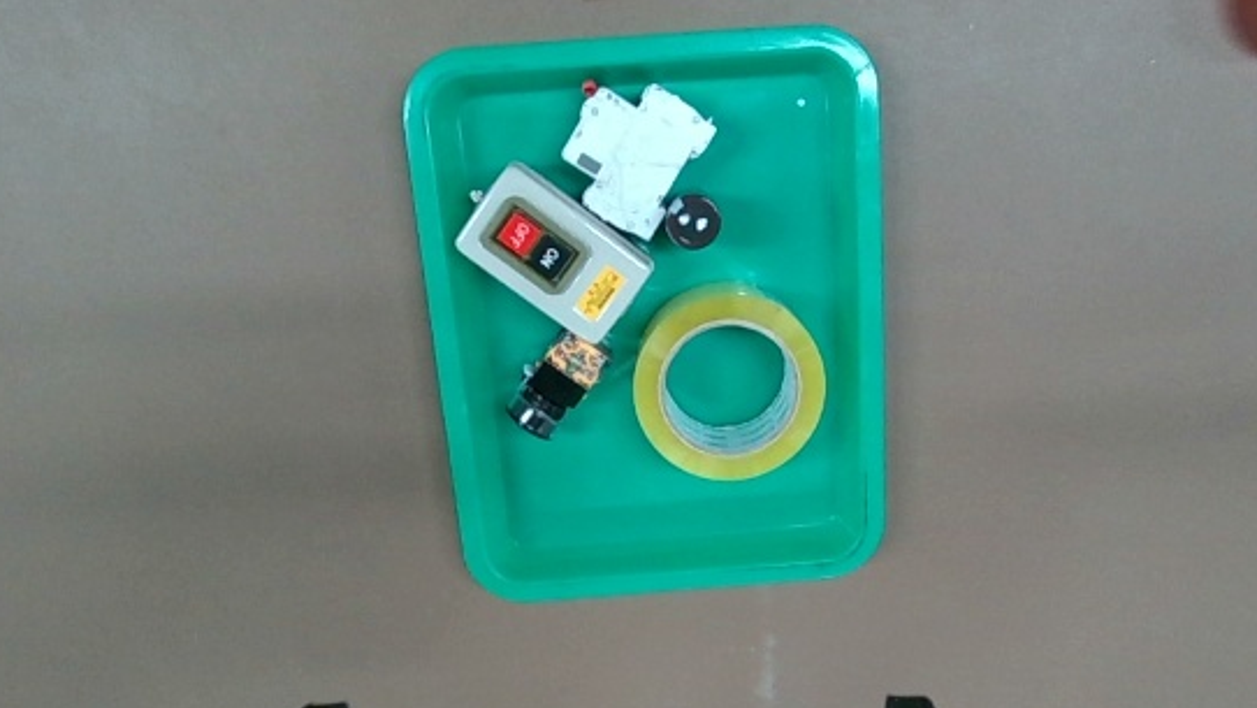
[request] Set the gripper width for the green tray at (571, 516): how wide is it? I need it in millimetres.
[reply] ~263 millimetres
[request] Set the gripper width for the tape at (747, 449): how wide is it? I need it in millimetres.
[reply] ~109 millimetres
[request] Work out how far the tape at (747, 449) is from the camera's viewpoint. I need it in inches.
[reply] ~21.0 inches
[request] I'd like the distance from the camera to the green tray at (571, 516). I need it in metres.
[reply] ~0.584 metres
